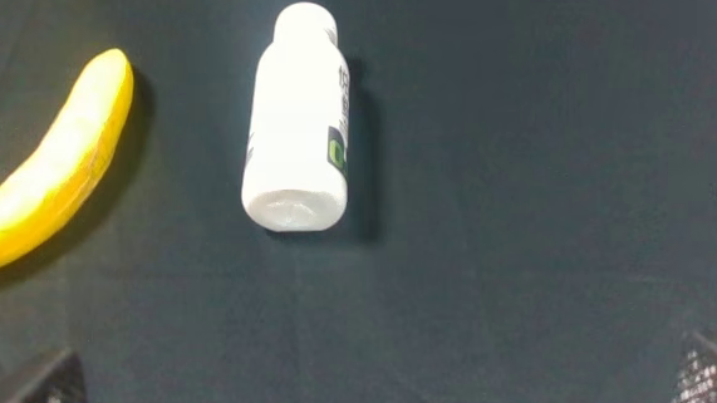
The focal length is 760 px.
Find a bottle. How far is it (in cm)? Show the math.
Position in the image: (294, 171)
Edges: (251, 116), (347, 118)
Size in pixels = √((347 - 251)² + (118 - 116)²) = 96 px
Real size ≈ 5.6 cm
Depth = focal length · real size / size in pixels = 760 · 5.6 / 96 = 44.3 cm
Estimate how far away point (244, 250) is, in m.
0.440
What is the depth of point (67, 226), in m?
0.448
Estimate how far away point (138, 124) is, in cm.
50.2
